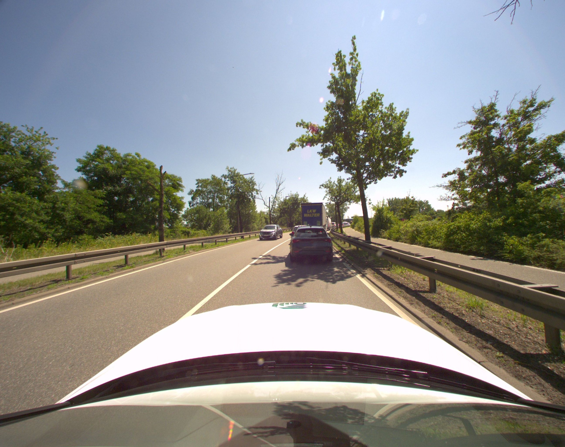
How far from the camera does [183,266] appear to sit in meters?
7.85

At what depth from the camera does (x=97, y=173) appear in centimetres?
2467

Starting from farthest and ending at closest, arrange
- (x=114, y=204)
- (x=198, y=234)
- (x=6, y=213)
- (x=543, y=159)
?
(x=198, y=234) → (x=114, y=204) → (x=6, y=213) → (x=543, y=159)

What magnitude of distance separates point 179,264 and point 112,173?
77.3ft

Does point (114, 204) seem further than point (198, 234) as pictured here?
No

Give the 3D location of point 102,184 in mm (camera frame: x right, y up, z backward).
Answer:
(-21015, 4204, -24086)

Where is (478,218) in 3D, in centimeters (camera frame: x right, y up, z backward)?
(697, 14, -767)

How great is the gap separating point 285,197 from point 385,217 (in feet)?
121

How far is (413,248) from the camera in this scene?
1013 cm

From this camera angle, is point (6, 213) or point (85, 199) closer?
point (6, 213)

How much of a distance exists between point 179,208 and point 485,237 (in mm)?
29748

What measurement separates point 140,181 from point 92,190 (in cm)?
480

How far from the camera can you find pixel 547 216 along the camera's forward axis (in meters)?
6.28

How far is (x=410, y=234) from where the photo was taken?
12.3m

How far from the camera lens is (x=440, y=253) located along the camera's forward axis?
836 cm

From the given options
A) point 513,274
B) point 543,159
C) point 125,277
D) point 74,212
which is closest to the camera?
point 513,274

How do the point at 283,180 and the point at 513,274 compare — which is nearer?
the point at 513,274

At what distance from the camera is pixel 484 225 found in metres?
7.42

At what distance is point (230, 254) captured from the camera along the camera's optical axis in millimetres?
11045

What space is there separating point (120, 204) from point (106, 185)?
309 centimetres

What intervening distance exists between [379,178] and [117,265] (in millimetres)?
12412

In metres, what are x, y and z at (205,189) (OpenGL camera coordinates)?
(-19.36, 7.66, -50.76)

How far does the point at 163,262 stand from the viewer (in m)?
8.77
